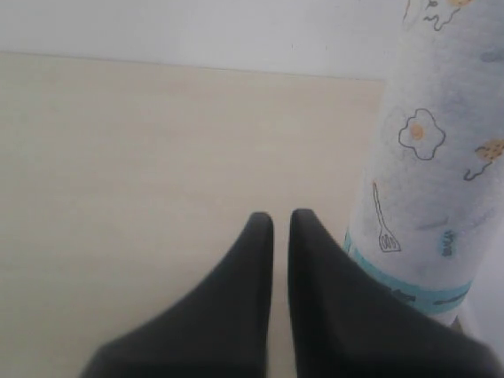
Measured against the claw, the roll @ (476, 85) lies right.
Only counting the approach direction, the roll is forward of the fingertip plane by 83 millimeters.
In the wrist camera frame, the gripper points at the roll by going up.
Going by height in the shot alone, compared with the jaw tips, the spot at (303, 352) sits lower.
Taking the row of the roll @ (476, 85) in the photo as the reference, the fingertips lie below it.
